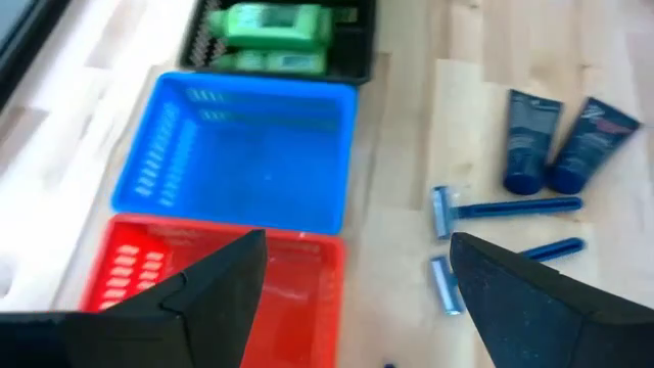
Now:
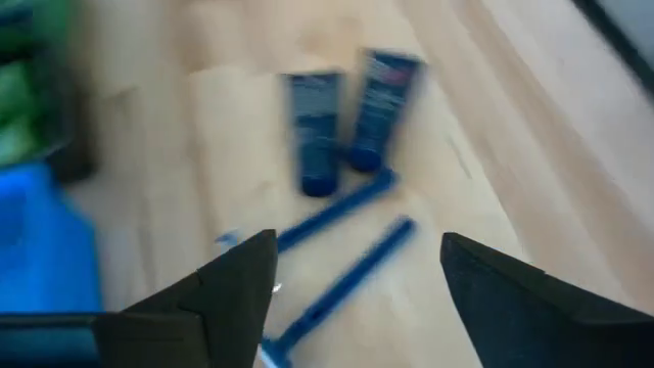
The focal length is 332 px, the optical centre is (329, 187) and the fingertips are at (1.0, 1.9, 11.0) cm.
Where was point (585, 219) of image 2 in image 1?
out of view
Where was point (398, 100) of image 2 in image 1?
[607, 145]
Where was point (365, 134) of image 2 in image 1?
[571, 160]
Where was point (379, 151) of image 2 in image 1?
[581, 178]
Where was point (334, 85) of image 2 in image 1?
[557, 113]
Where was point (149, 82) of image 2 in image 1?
[402, 52]
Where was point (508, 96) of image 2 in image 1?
out of view
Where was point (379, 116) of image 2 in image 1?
[589, 151]
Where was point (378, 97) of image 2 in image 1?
[591, 136]
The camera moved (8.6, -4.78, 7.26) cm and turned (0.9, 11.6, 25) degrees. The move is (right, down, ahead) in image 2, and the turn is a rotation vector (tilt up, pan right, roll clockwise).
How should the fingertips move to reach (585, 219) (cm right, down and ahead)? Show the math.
Match in image 1: out of view, so can't triangulate
Estimated depth ≈ 21.0 cm
Right of the camera ≈ 16.4 cm
Down from the camera ≈ 2.0 cm
Offset = (right, down, depth) - fingertips = (16.4, 2.0, 21.0) - (1.0, 1.9, 11.0) = (15.4, 0.1, 10.0) cm
Is that point where the fingertips would close? no
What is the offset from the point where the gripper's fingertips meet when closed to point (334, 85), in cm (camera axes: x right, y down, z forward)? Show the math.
Match in image 1: (557, 113)
Lens distortion: small
With the camera's turn undone = (557, 113) rotated by (-0.9, -11.6, -25) degrees = (426, 58)
Disparity in x = 426 - 334 = 92 px
Pixels from centre = 426 - 329 = 97 px
Depth = (focal length · move right - pixels from centre · move ahead) / disparity = (332 · 8.6 - 97 · 7.26) / 92 = (2855.2 - 704.22) / 92 = 2150.98 / 92 = 23.4 cm
Right of the camera = (x - centre x) · depth / focal length = (334 - 329) · 23.4 / 332 = 0.4 cm
Down from the camera = (y - centre y) · depth / focal length = (85 - 187) · 23.4 / 332 = -7.2 cm
Offset = (right, down, depth) - fingertips = (0.4, -7.2, 23.4) - (1.0, 1.9, 11.0) = (-0.6, -9.1, 12.4) cm
Is that point where the fingertips would close? no
